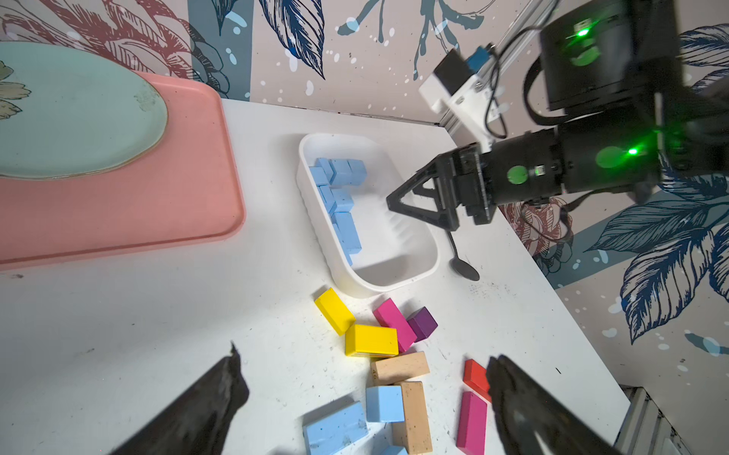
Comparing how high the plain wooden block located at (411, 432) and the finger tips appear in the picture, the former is lower.
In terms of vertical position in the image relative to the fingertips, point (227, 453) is further down.
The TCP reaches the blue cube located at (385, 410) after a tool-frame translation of 0.024 metres right, 0.192 metres down and 0.091 metres forward.
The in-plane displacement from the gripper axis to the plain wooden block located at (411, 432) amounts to 0.050 metres right and 0.212 metres down.
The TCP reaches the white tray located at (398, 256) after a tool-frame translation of 0.059 metres right, 0.149 metres down and 0.288 metres forward.
